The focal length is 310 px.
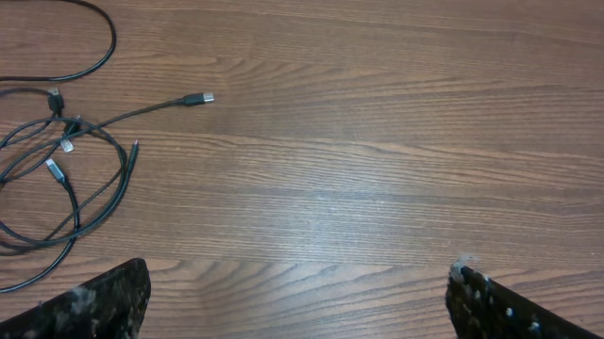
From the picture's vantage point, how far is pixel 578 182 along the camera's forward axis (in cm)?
43.5

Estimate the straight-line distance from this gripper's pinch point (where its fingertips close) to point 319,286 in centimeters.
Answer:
28.3

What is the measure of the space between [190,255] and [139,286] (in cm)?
28.6

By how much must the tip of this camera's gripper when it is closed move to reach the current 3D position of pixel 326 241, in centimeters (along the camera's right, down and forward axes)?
(2.9, 5.3, 28.0)

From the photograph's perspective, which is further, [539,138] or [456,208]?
[539,138]

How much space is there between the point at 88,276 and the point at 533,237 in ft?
1.803

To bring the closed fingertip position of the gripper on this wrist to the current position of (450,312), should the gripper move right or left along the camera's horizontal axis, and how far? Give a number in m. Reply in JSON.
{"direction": "right", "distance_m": 0.047}

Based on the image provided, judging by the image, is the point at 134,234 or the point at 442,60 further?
the point at 442,60

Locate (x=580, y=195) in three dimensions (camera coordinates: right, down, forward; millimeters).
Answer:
(392, 35, 428)

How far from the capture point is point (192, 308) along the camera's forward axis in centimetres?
33.8

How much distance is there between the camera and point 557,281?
387mm

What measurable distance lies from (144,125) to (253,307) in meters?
0.268

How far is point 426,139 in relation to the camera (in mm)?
434

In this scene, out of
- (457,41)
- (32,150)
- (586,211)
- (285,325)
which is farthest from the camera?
(457,41)

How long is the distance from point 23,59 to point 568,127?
79.3cm

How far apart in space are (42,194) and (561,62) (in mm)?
779

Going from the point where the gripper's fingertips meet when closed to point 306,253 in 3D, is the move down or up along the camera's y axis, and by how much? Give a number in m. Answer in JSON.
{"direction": "down", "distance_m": 0.067}

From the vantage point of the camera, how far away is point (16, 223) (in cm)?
34.7

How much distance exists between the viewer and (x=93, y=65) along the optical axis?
1.382 feet

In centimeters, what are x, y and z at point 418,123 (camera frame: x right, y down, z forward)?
(16.6, -6.7, 44.0)

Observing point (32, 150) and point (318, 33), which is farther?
point (318, 33)

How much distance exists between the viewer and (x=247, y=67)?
443 mm

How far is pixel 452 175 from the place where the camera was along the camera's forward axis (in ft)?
1.377

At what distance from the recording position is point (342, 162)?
410 mm

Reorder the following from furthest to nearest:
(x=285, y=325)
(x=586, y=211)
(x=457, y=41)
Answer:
1. (x=457, y=41)
2. (x=586, y=211)
3. (x=285, y=325)

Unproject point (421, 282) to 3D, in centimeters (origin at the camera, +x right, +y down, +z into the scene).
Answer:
(14.4, 13.7, 37.0)

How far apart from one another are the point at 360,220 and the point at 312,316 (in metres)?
0.126
